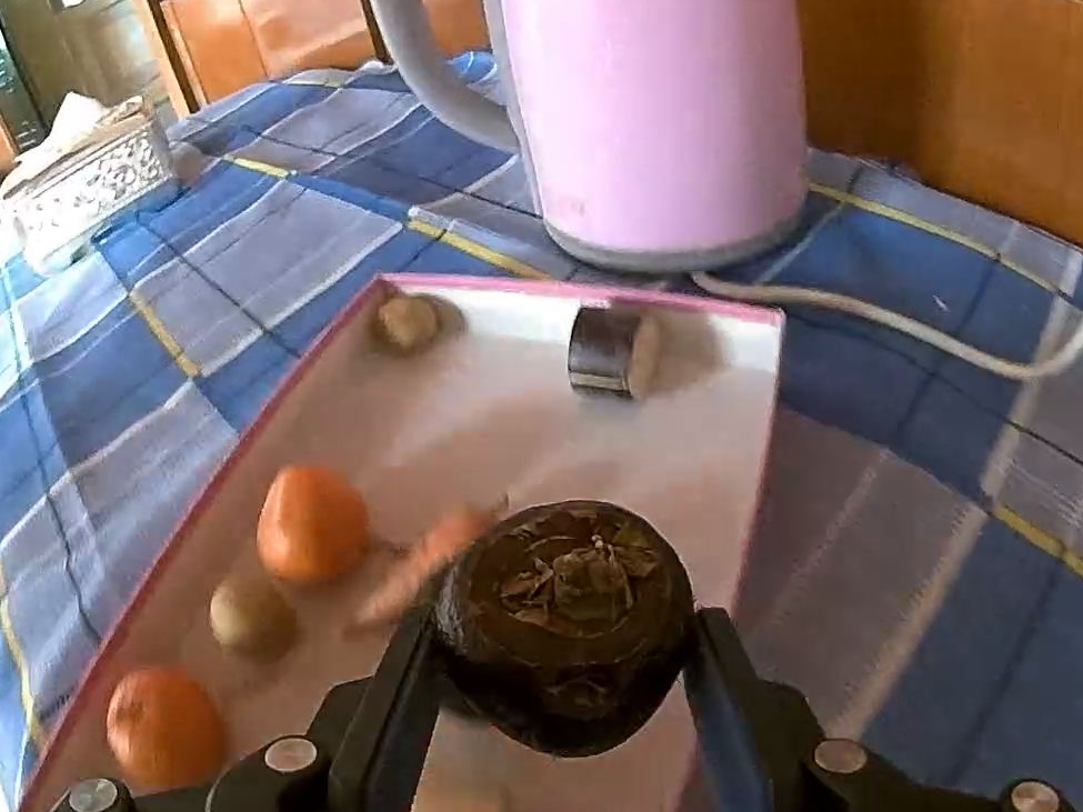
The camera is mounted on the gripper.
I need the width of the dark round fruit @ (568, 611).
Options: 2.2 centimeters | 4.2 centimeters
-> 4.2 centimeters
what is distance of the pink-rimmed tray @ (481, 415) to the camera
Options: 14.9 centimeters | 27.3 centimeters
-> 27.3 centimeters
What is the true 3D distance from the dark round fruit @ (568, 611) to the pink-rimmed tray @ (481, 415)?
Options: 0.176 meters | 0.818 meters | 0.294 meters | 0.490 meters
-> 0.176 meters
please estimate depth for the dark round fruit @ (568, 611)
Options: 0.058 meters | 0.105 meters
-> 0.105 meters
